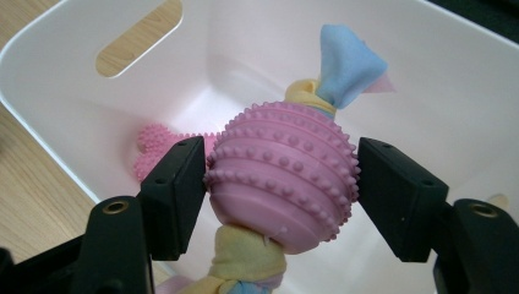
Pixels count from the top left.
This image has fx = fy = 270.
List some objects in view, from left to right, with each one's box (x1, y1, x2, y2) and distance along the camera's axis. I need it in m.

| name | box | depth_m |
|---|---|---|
| white plastic bin | [0, 0, 519, 293] | 0.177 |
| pink rubber bone toy | [135, 26, 390, 293] | 0.093 |

